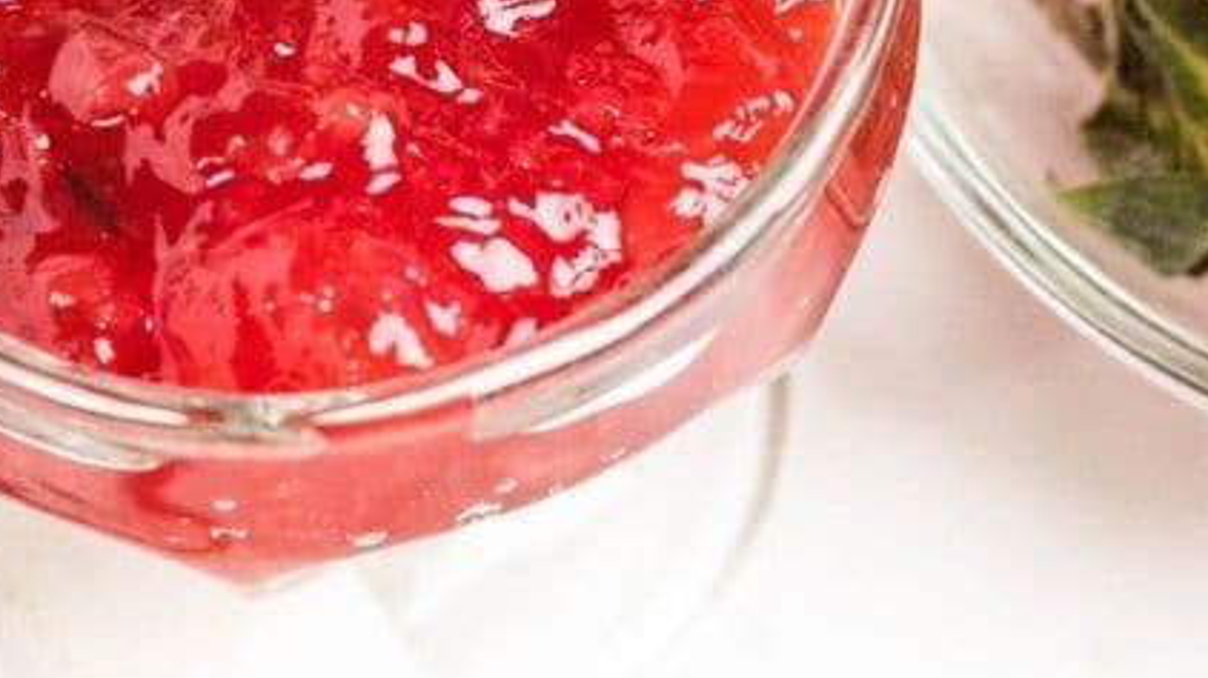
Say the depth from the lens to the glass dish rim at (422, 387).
33.4 cm
